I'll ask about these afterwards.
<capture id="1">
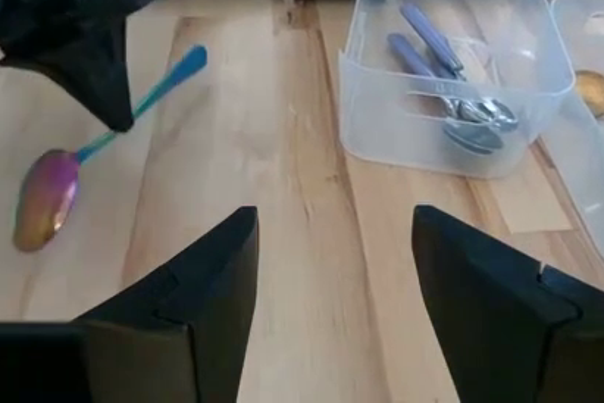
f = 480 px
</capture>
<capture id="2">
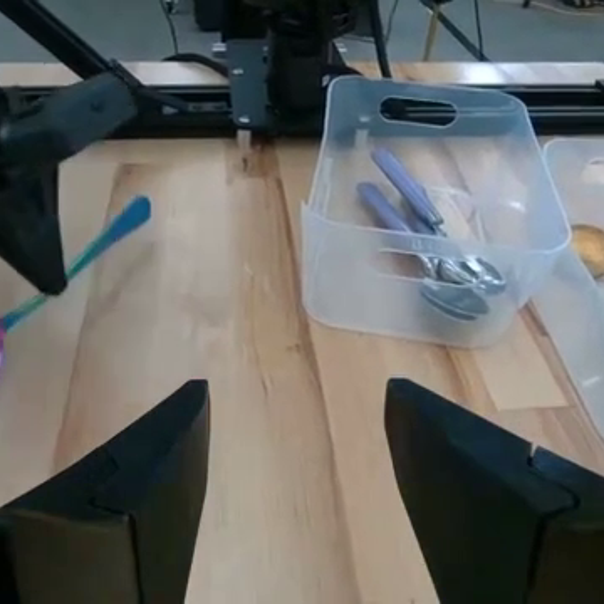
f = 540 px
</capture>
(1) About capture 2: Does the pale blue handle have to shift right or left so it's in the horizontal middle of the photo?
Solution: right
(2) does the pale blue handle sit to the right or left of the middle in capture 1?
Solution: left
